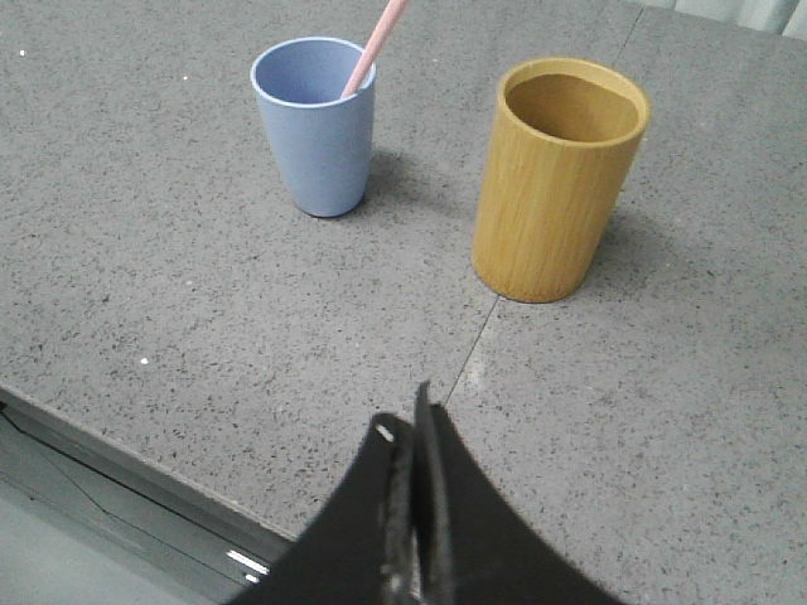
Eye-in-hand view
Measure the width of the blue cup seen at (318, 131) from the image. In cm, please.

6.9 cm.

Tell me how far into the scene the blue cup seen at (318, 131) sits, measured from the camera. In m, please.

0.385 m.

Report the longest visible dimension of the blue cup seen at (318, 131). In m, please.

0.119 m.

